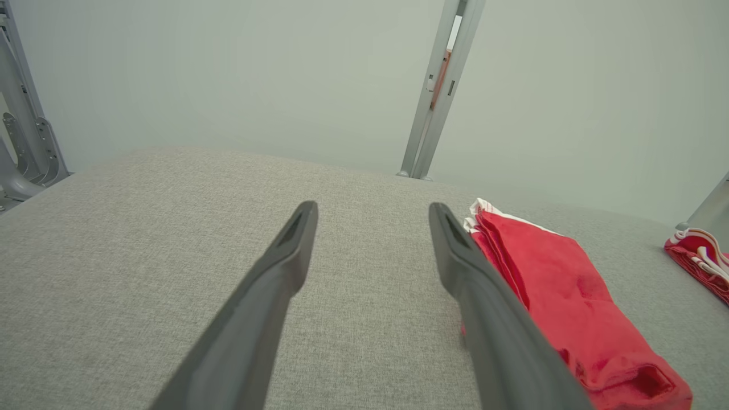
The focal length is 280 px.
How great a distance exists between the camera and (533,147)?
2.442 feet

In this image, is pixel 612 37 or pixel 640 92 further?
pixel 640 92

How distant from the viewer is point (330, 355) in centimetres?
19.3

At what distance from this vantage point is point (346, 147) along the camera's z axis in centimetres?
75.7

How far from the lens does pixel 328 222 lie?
311 mm

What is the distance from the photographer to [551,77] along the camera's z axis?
655mm

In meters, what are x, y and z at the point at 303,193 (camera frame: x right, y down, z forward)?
(-0.077, -0.003, 0.355)

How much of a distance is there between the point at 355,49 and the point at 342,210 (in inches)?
18.28

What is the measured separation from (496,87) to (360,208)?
1.759 feet

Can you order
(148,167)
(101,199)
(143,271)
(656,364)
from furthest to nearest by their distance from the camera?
(148,167), (101,199), (143,271), (656,364)

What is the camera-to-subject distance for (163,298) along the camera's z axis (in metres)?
0.206

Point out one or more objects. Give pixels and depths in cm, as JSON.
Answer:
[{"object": "garment", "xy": [563, 295], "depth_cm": 22.6}]

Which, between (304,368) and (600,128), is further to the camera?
(600,128)

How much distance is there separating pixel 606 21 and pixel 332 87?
0.638 metres

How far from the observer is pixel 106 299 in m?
0.197

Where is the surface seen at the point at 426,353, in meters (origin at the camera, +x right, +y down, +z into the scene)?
(0.046, 0.118, 0.204)

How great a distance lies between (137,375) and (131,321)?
0.041 metres

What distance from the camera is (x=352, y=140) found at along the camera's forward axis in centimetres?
74.7
